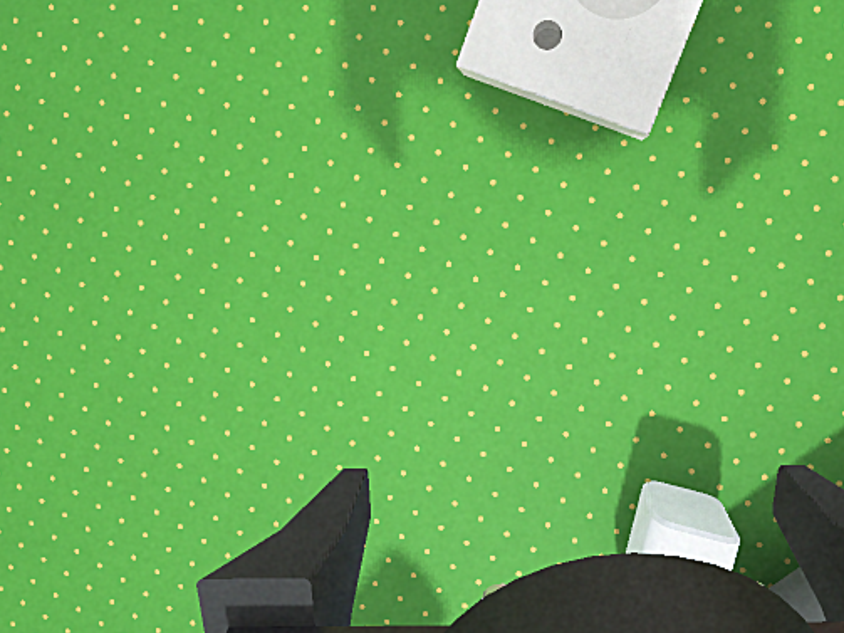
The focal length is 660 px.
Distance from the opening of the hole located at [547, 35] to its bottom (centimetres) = 1 centimetre
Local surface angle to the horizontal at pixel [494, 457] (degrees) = 0°
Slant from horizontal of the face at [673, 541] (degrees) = 3°
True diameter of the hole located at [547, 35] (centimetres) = 1 centimetre
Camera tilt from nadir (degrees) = 16°
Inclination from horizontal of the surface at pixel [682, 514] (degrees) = 90°
